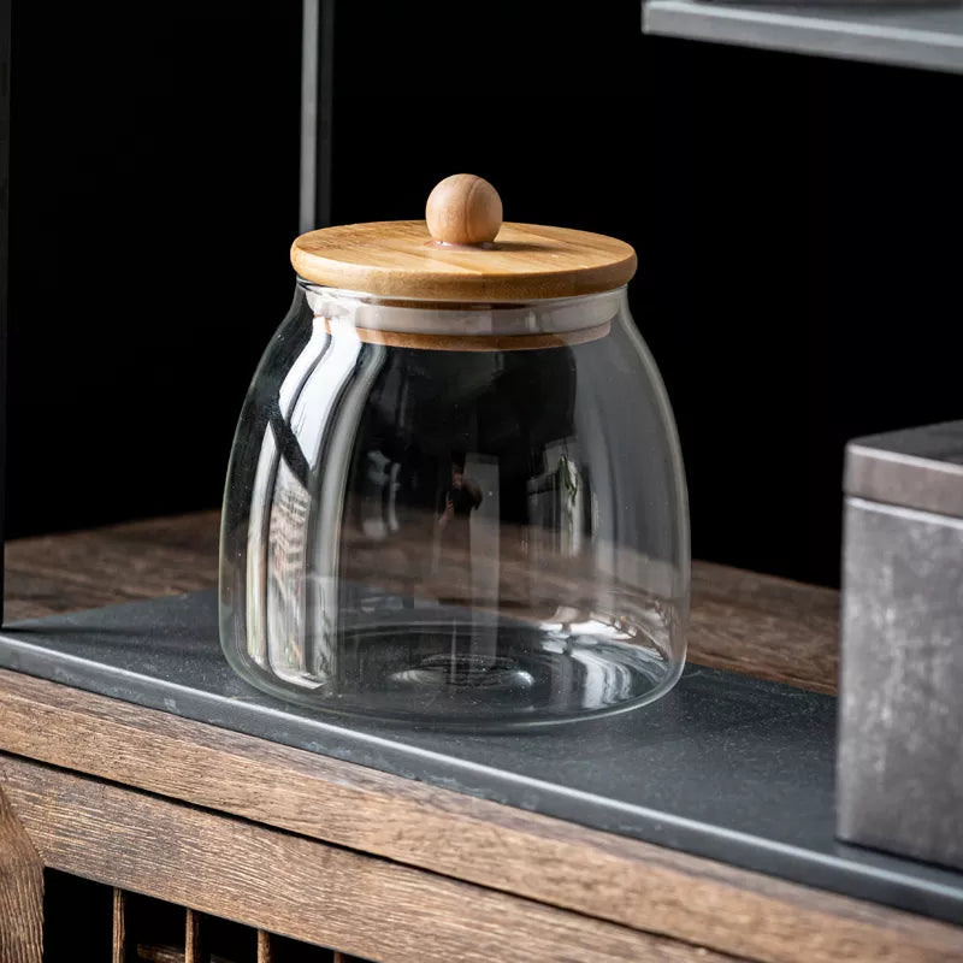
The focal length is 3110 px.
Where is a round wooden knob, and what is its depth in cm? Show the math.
Location: (464, 211)
Endpoints: (425, 211), (501, 210)
Span in pixels = sqrt((501 - 425)^2 + (211 - 210)^2) = 76 px
Real span ≈ 2.5 cm
Depth = focal length * real span / span in pixels = 3110 * 2.5 / 76 = 102.3 cm
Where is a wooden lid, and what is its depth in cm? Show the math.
Location: (462, 254)
Endpoints: (291, 249), (633, 257)
Span in pixels = sqrt((633 - 291)^2 + (257 - 249)^2) = 342 px
Real span ≈ 11.2 cm
Depth = focal length * real span / span in pixels = 3110 * 11.2 / 342 = 101.8 cm
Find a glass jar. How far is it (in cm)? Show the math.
Location: (455, 510)
Endpoints: (228, 489), (686, 536)
Span in pixels = sqrt((686 - 228)^2 + (536 - 489)^2) = 460 px
Real span ≈ 15.6 cm
Depth = focal length * real span / span in pixels = 3110 * 15.6 / 460 = 105.5 cm
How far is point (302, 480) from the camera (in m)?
1.05
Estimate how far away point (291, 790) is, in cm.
100.8
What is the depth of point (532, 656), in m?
1.08
